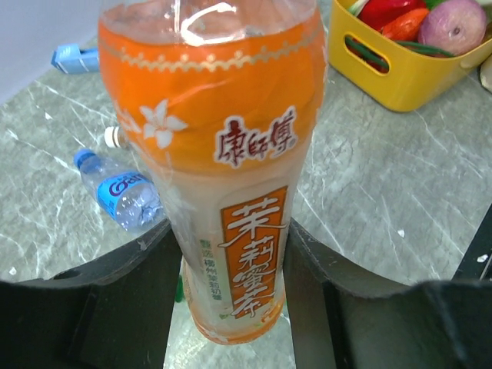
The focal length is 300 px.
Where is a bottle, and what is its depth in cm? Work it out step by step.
Position in the image: (121, 190)
Edge pixels: (100, 205), (135, 170)
Size in the image = √((135 − 100)² + (205 − 170)²) = 49 px
Real size ≈ 6.0 cm
Distance from the camera = focal length × real size ÷ size in the image = 300 × 6.0 ÷ 49 = 36.7 cm
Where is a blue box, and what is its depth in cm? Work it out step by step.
Position in the image: (72, 61)
Edge pixels: (75, 44), (75, 73)
Size in the image = 73 − 44 = 29 px
Real size ≈ 4.9 cm
Distance from the camera = focal length × real size ÷ size in the image = 300 × 4.9 ÷ 29 = 50.7 cm
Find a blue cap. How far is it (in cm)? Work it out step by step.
Position in the image: (84, 154)
Edge pixels: (74, 164), (90, 150)
Size in the image = √((90 − 74)² + (164 − 150)²) = 21 px
Real size ≈ 2.9 cm
Distance from the camera = focal length × real size ÷ size in the image = 300 × 2.9 ÷ 21 = 41.4 cm
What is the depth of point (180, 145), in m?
0.069
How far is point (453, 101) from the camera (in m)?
0.465
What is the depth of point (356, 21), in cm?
38.9
